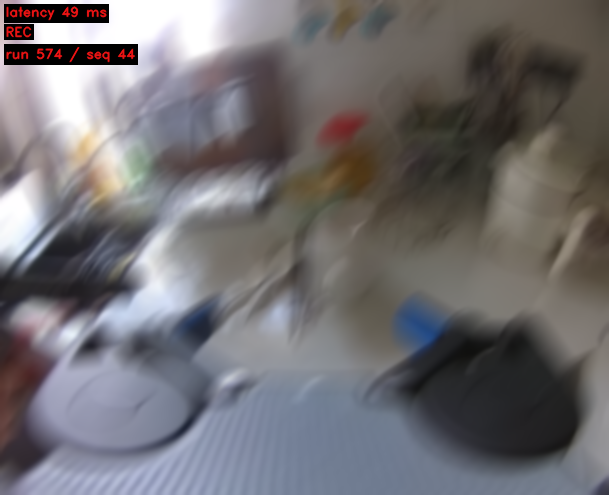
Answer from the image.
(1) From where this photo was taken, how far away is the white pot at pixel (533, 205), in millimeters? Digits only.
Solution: 341
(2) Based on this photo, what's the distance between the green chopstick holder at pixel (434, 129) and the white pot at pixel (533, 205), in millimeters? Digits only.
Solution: 301
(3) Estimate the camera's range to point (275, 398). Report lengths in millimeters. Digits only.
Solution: 51
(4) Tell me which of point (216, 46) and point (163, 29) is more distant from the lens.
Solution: point (216, 46)
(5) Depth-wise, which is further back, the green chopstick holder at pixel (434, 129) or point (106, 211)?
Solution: point (106, 211)
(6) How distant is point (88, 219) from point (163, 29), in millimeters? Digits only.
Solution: 717
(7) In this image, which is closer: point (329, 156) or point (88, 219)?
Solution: point (329, 156)
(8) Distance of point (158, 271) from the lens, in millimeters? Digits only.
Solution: 538
